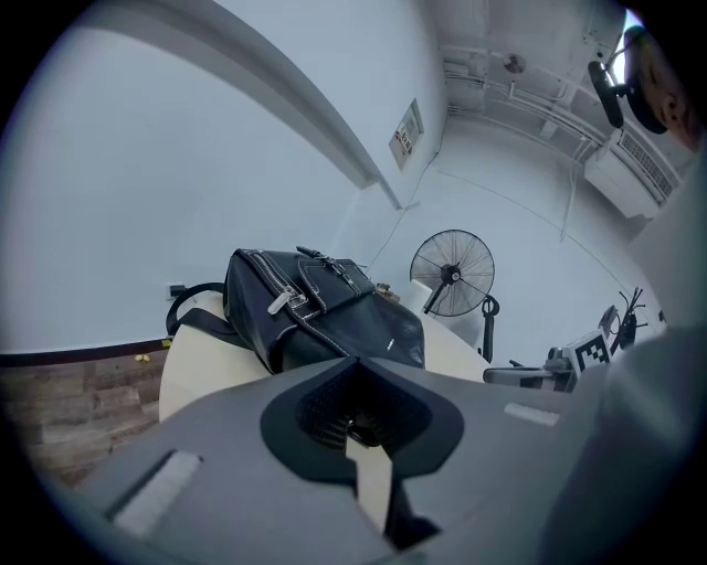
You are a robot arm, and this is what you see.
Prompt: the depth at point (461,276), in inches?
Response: 52.5 in

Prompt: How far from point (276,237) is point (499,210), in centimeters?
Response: 212.2 cm

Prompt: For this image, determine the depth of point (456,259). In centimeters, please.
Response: 131.7 cm

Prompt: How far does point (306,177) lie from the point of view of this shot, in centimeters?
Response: 84.9 cm

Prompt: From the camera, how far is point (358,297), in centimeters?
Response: 27.3 cm

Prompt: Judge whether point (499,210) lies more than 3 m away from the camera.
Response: no

